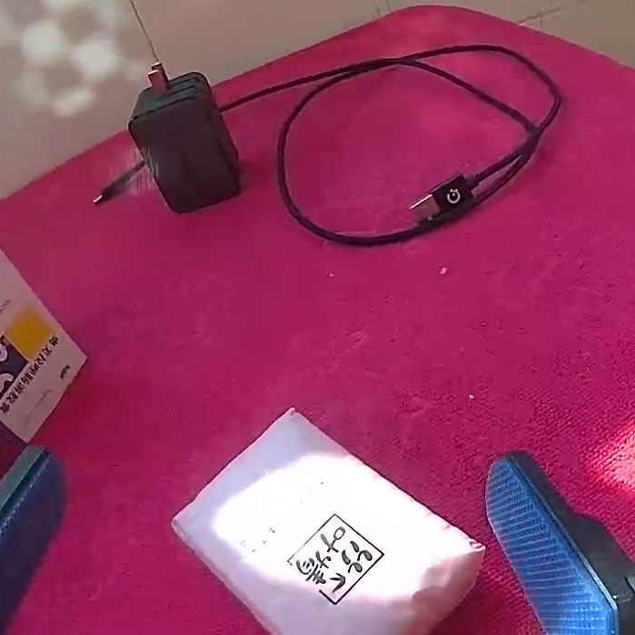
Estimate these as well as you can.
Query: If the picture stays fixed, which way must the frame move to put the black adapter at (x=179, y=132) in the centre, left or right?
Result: left
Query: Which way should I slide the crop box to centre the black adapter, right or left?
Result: left
